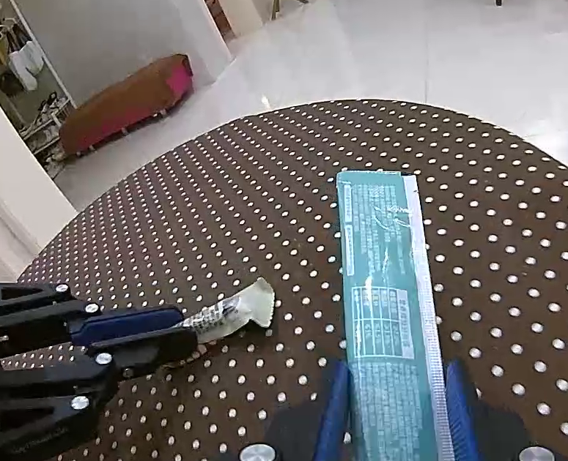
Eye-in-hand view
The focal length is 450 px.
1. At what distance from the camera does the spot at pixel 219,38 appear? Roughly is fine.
The camera is 3.34 metres from the spot at pixel 219,38.
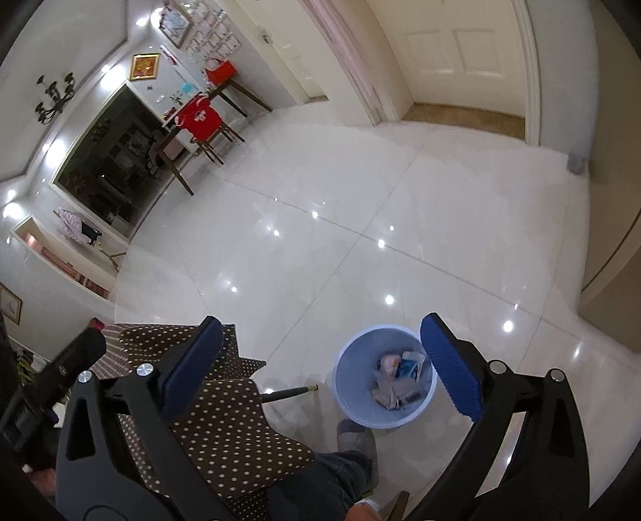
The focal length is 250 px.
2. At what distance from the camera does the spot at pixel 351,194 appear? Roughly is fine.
The camera is 1.26 metres from the spot at pixel 351,194.
